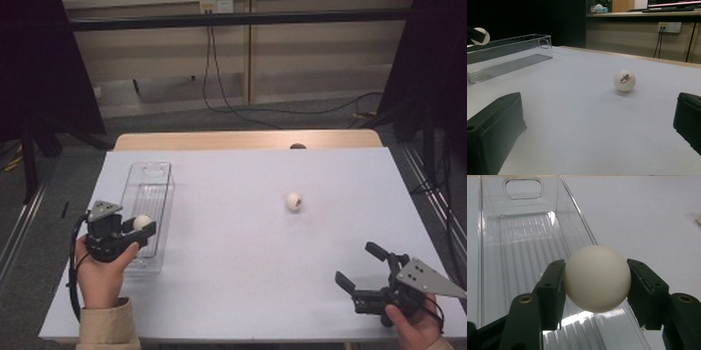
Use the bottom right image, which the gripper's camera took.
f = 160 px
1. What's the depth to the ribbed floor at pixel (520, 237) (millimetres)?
234 mm
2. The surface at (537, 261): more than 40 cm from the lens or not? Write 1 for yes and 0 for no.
0
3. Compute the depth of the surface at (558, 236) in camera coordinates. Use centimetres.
25 cm
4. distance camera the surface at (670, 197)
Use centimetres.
38 cm
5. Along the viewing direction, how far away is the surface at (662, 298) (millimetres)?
71 mm
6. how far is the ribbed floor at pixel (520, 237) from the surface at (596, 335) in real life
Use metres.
0.17 m
